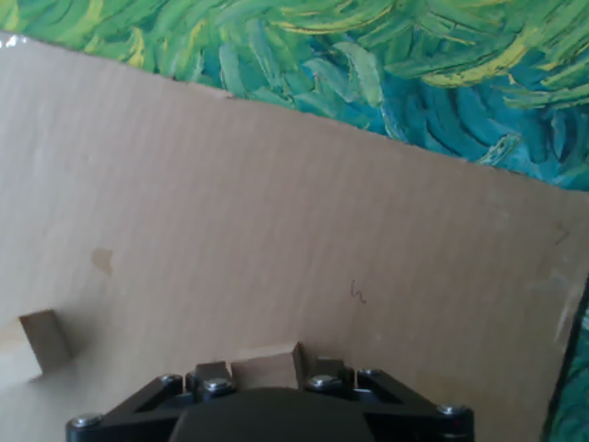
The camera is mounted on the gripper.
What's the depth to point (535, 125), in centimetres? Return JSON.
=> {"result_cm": 28.6}
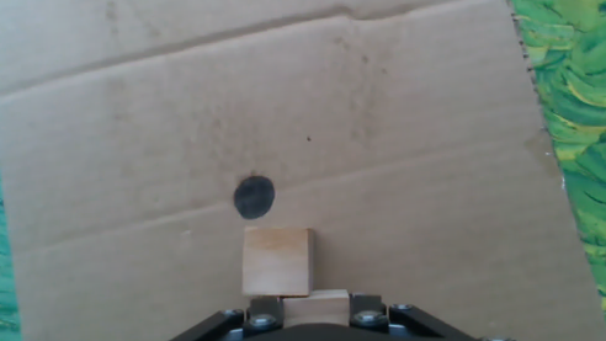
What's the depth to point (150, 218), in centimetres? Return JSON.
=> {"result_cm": 29.5}
